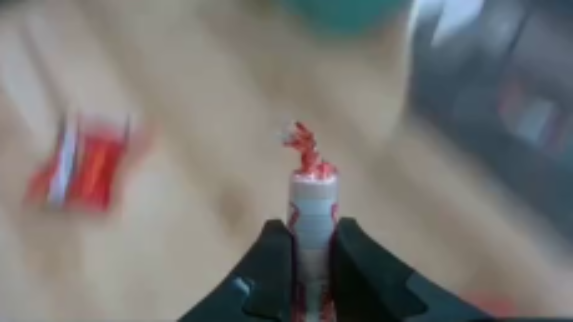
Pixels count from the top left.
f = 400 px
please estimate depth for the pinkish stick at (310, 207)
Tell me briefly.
Estimated at 0.096 meters.
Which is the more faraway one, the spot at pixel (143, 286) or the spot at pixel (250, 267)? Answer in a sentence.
It's the spot at pixel (143, 286).
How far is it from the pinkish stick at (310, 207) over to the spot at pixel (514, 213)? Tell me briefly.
roughly 0.238 meters
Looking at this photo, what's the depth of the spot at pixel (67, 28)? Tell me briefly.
0.408 meters from the camera.
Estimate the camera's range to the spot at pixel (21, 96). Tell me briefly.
Somewhere near 0.366 meters.
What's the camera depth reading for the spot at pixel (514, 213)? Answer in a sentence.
Its depth is about 0.278 meters.
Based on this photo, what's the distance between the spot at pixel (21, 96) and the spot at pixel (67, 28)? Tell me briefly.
~0.089 meters
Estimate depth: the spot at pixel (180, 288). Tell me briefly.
Depth: 0.268 meters.
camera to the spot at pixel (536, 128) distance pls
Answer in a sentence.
It's 0.309 meters away.
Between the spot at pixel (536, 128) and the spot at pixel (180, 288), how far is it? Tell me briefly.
Roughly 0.289 meters.
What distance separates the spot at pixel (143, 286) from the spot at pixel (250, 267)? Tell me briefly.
About 0.225 meters, straight-line.
